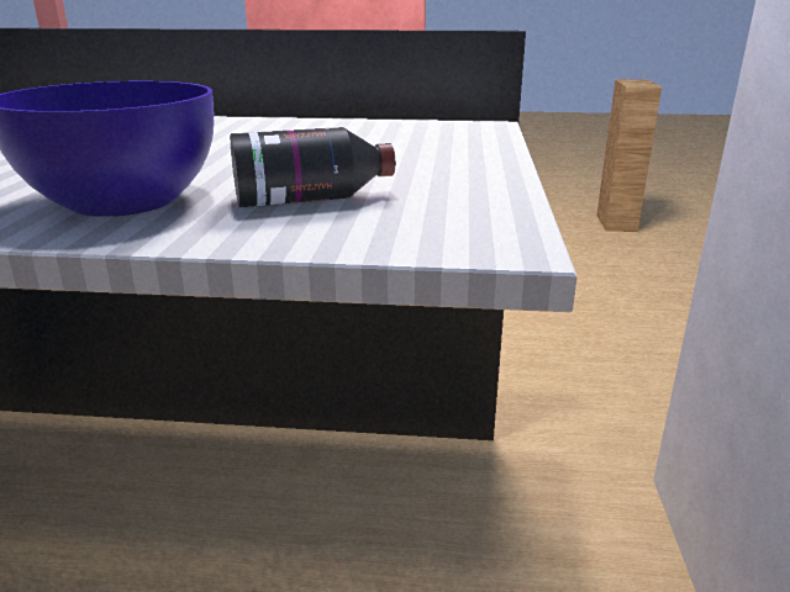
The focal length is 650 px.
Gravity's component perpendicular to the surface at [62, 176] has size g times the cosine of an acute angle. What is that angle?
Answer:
68 deg
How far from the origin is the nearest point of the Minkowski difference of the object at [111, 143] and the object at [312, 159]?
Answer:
1.6 cm
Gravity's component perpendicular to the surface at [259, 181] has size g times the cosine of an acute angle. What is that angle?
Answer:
84 deg
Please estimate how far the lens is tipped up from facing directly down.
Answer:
65 deg
